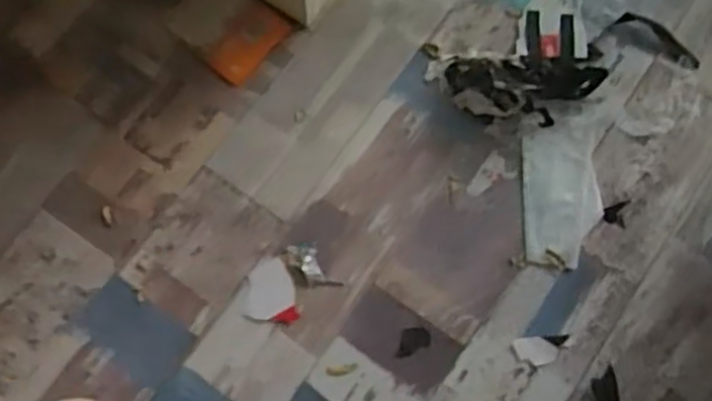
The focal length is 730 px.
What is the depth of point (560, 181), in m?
1.141
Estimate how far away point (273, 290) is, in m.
1.156
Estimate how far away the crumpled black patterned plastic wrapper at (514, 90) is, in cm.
118.0
